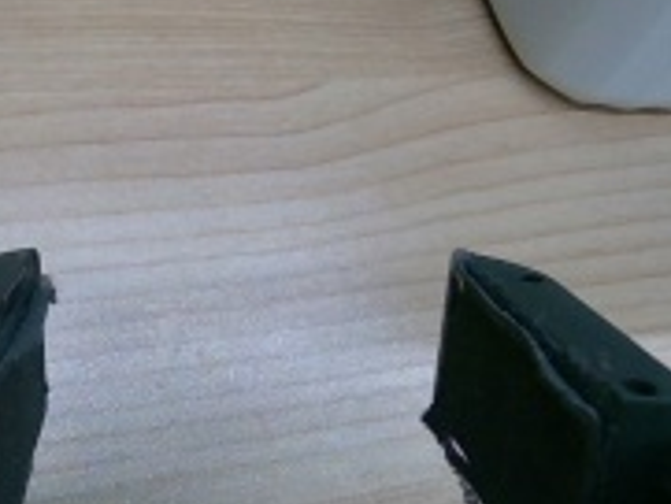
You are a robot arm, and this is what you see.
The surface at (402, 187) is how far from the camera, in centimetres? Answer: It's roughly 17.2 centimetres from the lens.
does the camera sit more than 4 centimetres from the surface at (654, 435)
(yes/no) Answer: Yes
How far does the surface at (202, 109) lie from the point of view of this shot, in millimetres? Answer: Roughly 169 millimetres from the viewpoint.
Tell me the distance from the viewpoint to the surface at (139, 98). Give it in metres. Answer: Maybe 0.166 metres.
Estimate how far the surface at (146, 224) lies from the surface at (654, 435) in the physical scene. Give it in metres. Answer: Somewhere around 0.100 metres.
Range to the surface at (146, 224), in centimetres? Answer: That's 15.0 centimetres.
